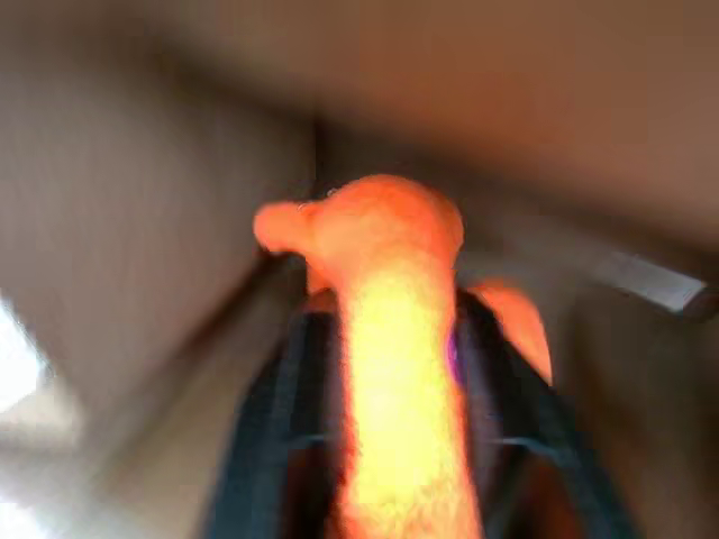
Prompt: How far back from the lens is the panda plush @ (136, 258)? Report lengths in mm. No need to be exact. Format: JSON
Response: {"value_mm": null}

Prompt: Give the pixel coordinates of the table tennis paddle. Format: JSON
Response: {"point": null}

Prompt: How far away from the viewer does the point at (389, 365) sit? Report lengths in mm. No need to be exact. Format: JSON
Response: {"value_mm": 72}

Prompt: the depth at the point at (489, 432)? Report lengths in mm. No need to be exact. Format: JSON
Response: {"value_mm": 62}

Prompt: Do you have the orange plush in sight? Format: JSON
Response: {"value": true}

